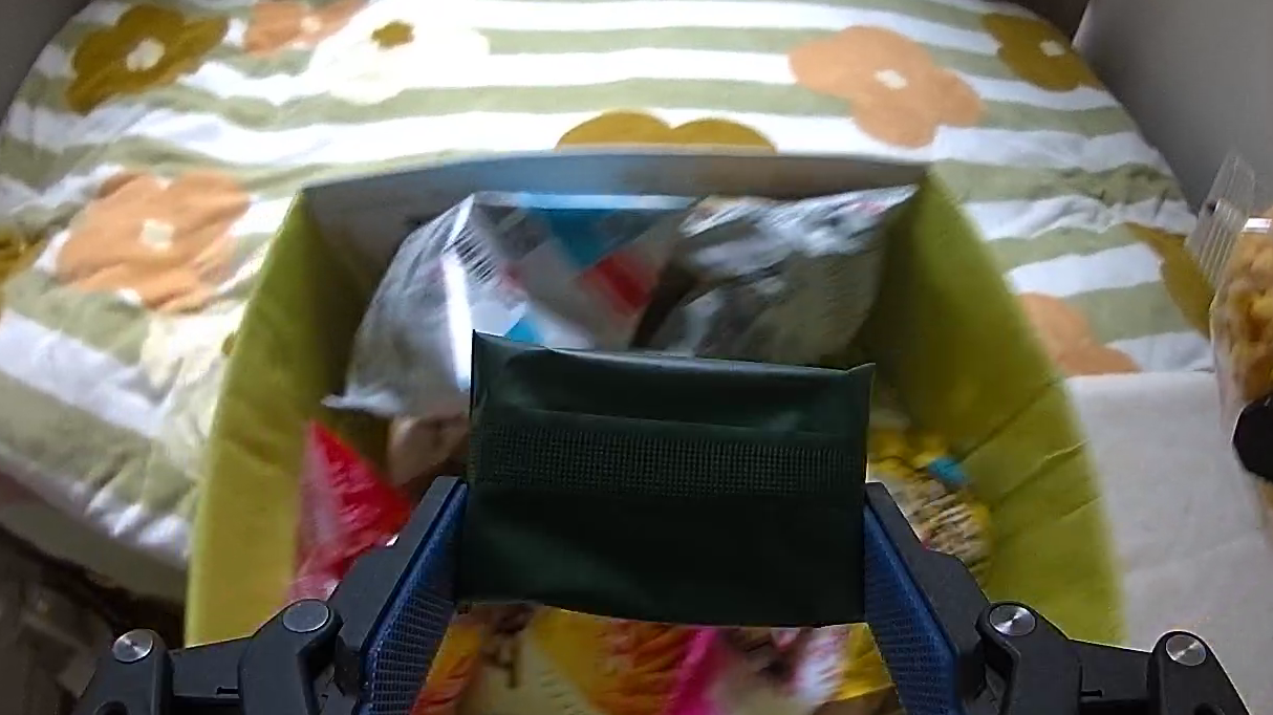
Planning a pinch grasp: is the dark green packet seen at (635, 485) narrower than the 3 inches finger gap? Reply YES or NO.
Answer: YES
